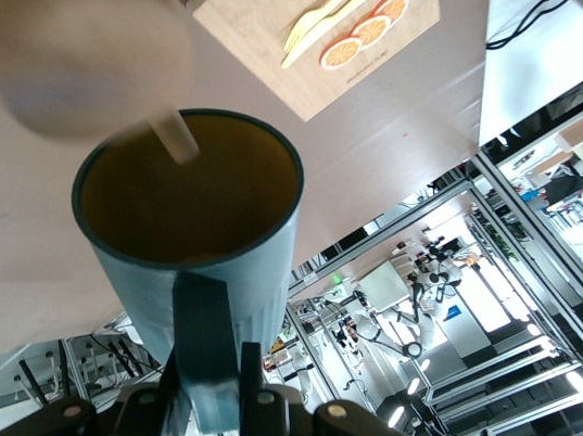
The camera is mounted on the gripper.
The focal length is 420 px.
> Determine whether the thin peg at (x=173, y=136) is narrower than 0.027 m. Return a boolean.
True
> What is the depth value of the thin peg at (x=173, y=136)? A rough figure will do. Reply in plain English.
Looking through the camera, the thin peg at (x=173, y=136) is about 17 cm away.
